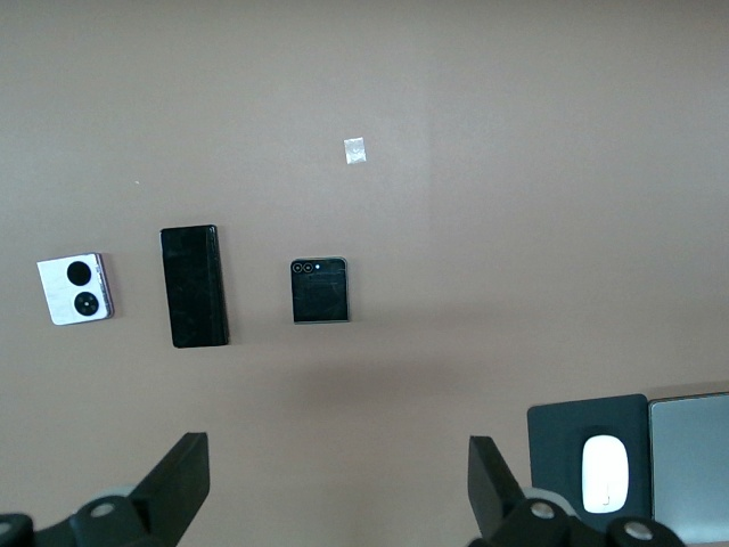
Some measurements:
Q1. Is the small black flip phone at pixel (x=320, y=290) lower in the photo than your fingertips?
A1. no

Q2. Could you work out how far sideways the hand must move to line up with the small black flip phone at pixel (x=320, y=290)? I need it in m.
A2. 0.052 m left

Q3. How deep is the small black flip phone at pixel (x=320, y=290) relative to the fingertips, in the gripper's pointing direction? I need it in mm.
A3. 412 mm

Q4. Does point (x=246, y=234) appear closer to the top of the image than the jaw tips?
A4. yes

